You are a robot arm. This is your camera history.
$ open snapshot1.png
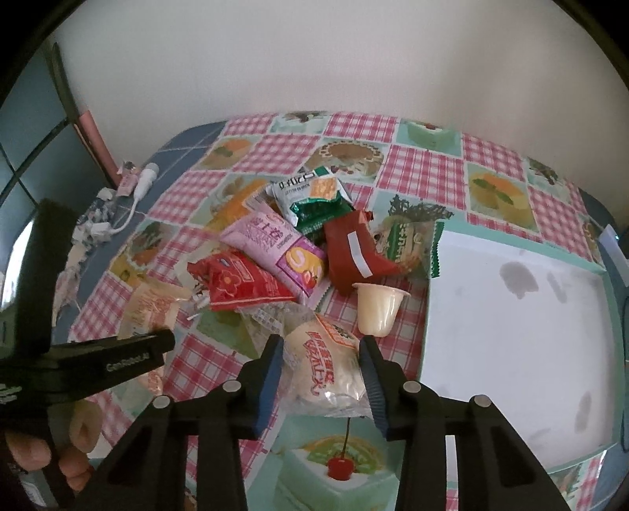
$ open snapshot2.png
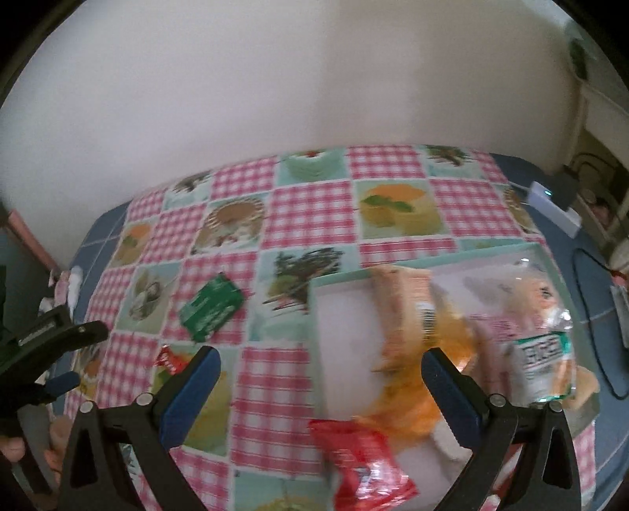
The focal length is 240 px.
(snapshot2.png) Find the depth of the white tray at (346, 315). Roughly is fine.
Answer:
It's about 231 mm away.
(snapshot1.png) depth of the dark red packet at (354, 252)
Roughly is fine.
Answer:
About 194 mm from the camera.
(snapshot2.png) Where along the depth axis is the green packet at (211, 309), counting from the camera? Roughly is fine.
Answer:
Around 236 mm.
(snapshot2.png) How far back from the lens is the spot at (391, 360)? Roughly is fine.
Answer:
177 mm or so.
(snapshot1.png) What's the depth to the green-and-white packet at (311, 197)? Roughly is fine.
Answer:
The green-and-white packet at (311, 197) sits about 223 mm away.
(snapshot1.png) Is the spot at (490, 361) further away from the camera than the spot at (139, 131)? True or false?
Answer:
false
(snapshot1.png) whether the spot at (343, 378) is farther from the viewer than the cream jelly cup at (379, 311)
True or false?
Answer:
false
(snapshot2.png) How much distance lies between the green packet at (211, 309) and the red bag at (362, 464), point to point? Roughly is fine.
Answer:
I get 202 mm.
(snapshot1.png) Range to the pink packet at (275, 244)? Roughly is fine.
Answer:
200 mm from the camera.
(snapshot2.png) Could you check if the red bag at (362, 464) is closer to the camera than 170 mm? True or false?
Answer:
true
